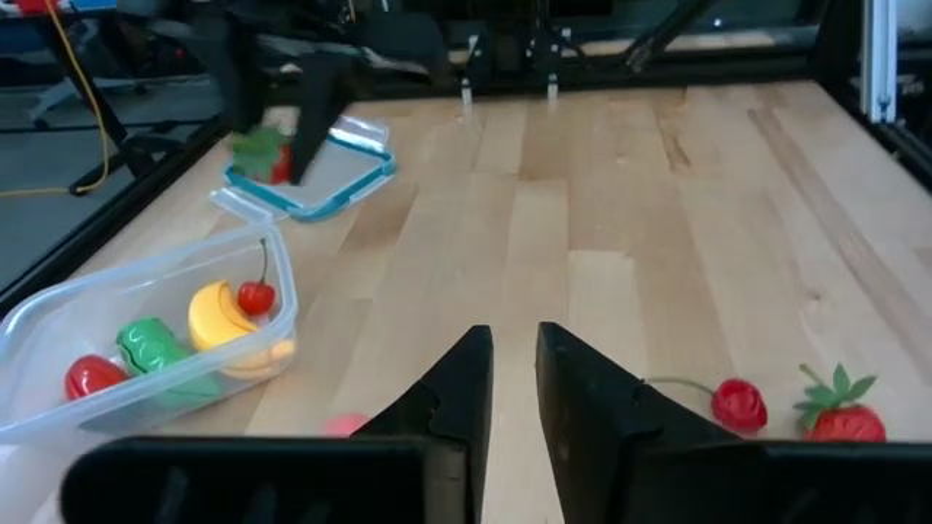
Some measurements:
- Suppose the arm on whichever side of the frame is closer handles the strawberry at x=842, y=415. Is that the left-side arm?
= no
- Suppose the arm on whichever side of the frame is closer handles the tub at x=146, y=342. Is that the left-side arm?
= yes
